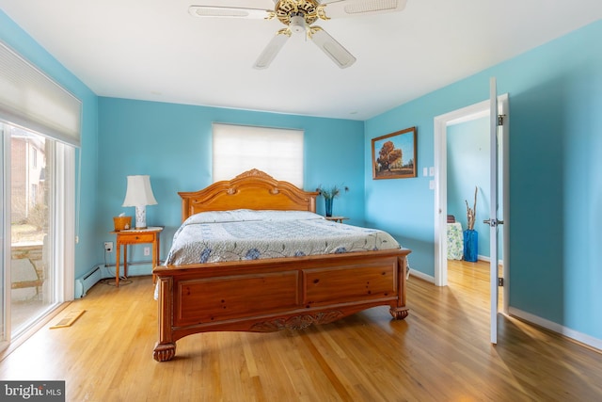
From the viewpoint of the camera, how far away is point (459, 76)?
303 centimetres

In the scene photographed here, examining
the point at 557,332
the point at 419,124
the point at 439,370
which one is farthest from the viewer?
the point at 419,124

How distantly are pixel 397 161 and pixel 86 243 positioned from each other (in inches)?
162

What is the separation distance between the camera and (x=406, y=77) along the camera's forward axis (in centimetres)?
307

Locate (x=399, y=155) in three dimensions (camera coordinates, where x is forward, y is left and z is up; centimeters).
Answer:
(400, -140, 64)

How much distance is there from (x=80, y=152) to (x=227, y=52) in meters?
2.04

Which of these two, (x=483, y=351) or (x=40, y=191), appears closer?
(x=483, y=351)

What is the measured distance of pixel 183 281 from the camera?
6.23 feet

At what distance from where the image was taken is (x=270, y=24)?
2115 millimetres

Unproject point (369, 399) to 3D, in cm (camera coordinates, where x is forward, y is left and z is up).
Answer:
(148, -36, -105)

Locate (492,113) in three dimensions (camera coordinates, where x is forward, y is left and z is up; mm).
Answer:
(2113, -1440, 658)

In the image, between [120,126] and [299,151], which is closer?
[120,126]

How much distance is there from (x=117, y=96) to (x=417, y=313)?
4.34 m

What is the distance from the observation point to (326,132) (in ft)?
15.2

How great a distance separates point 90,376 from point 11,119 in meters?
1.78

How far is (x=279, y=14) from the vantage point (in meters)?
1.69

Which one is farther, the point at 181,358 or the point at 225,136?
the point at 225,136

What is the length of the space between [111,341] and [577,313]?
351 centimetres

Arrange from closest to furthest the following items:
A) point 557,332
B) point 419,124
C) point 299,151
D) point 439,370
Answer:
1. point 439,370
2. point 557,332
3. point 419,124
4. point 299,151

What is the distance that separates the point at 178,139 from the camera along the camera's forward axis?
392cm

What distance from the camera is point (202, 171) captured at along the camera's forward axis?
4016 millimetres

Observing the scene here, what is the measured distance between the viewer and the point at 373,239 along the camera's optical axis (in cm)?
241

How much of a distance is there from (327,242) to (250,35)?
1771 millimetres
